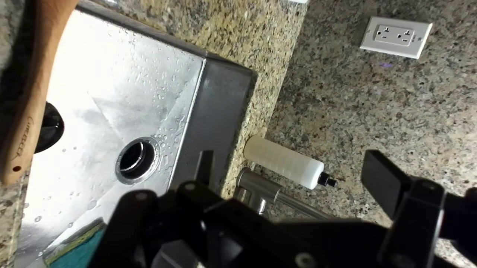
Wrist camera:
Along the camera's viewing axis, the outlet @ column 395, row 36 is 22 in out.
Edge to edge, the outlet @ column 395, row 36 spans 3 in.
